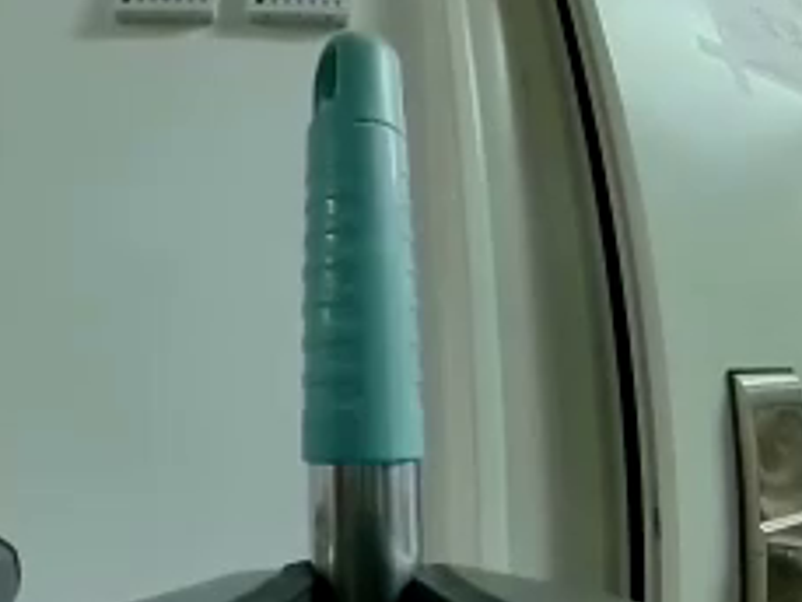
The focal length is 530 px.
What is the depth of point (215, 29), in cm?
40.7
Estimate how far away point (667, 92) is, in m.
0.379
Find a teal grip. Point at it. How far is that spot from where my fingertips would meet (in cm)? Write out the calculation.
Where the fingertips would meet: pixel (334, 542), depth ≈ 10.7 cm
Teal grip: pixel (355, 281), depth ≈ 10.7 cm
Forward = object depth - fingertip depth = 10.7 - 10.7 = 0.0 cm
Right of the fingertips ≈ 0.5 cm
Down from the fingertips ≈ -5.6 cm
Distance = √(forward² + right² + down²) = √(0.0² + 0.5² + (-5.6)²) = 5.6 cm
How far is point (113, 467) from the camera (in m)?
0.307
